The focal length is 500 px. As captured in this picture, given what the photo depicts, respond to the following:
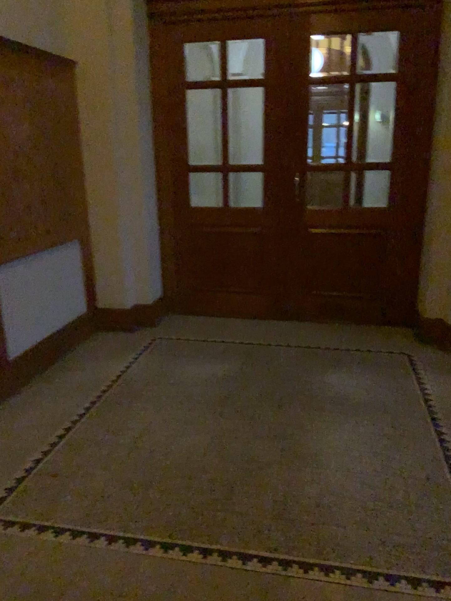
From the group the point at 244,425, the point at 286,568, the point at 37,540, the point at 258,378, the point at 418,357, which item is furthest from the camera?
the point at 418,357

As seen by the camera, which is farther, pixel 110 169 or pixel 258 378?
pixel 110 169

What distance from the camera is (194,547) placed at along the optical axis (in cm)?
203

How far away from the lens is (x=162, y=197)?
467 cm

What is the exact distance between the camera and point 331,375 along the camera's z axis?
3.59 metres

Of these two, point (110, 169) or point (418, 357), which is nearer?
point (418, 357)

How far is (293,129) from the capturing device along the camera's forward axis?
171 inches

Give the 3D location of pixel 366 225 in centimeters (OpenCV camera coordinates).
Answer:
(126, -61, 445)

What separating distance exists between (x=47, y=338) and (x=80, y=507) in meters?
1.73

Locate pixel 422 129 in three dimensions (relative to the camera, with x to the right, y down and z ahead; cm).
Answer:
(162, -135, 411)

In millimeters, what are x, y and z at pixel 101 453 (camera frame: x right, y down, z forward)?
(-657, 848, 2674)

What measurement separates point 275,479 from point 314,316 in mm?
2473

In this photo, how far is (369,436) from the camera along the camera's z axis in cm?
280

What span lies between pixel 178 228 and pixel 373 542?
335 centimetres

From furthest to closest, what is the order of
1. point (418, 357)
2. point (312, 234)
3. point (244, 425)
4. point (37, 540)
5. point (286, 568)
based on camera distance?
point (312, 234) → point (418, 357) → point (244, 425) → point (37, 540) → point (286, 568)

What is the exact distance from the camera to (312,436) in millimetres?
2822

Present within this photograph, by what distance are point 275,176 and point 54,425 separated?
9.12 feet

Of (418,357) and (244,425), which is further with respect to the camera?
(418,357)

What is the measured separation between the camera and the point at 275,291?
15.7 ft

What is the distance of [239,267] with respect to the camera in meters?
4.79

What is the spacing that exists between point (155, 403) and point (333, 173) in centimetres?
254

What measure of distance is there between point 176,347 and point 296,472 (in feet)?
6.06

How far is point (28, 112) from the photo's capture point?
3334mm
